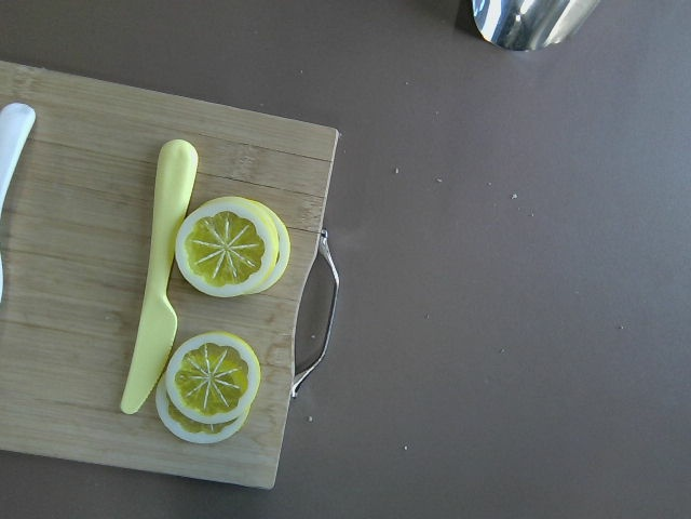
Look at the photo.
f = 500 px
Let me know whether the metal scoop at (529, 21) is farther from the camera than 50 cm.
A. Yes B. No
B. No
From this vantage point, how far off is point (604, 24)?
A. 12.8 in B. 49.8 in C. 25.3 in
A. 12.8 in
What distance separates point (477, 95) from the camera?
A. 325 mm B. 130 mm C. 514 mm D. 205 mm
A. 325 mm
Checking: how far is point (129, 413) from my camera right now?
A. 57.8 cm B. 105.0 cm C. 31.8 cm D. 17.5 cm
C. 31.8 cm
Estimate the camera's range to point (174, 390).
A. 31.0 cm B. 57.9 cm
A. 31.0 cm
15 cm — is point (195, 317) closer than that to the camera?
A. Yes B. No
B. No
